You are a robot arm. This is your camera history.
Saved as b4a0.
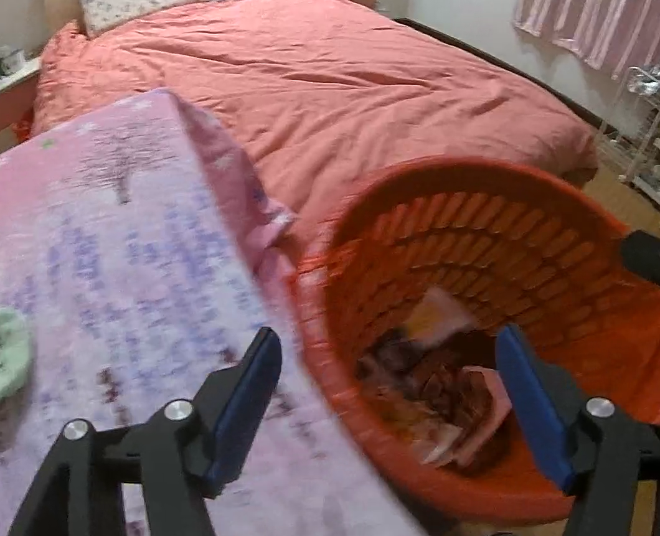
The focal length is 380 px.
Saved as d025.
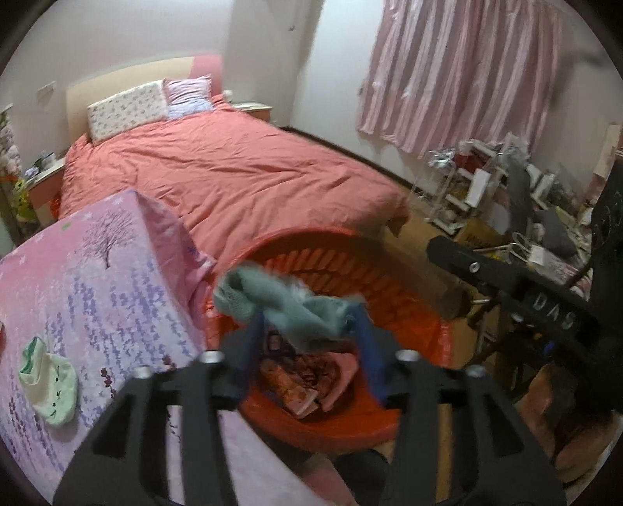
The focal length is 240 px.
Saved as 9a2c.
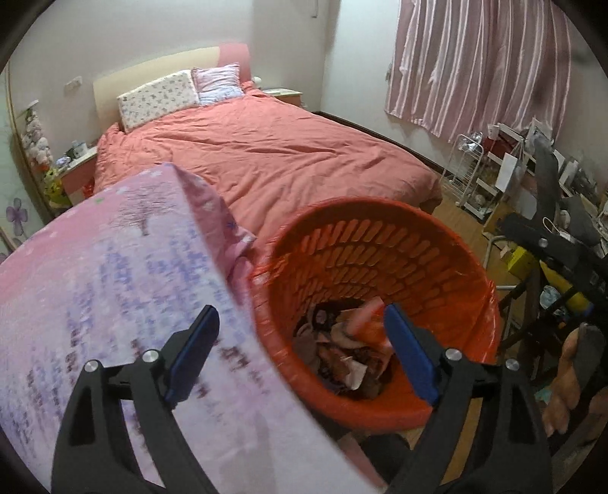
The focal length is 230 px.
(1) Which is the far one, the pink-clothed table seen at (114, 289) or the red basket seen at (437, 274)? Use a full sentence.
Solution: Of the two, the pink-clothed table seen at (114, 289) and the red basket seen at (437, 274), the farther is the red basket.
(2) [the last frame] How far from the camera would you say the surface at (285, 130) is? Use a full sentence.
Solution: Measured from the camera, the surface at (285, 130) is 112.2 cm away.
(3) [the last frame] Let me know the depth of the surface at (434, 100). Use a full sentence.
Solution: The camera sees the surface at (434, 100) at a depth of 156.4 cm.
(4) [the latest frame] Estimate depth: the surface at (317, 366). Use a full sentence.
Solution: The surface at (317, 366) has a depth from the camera of 34.3 cm.
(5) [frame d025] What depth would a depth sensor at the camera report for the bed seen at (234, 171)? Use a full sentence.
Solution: Looking through the camera, the bed seen at (234, 171) is about 93.1 cm away.
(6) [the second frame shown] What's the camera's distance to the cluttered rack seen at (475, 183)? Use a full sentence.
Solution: The distance between the lens and the cluttered rack seen at (475, 183) is 131.5 cm.
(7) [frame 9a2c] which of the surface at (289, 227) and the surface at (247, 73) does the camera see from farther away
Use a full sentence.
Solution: Of the surface at (289, 227) and the surface at (247, 73), the more remote from the camera is the surface at (247, 73).
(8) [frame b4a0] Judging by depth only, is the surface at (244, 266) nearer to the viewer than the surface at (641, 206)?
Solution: yes
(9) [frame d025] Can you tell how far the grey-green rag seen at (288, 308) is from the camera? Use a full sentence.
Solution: Looking through the camera, the grey-green rag seen at (288, 308) is about 13.1 cm away.
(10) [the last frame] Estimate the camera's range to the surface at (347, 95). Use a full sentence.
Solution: From the look of it, the surface at (347, 95) is 233.2 cm from the camera.
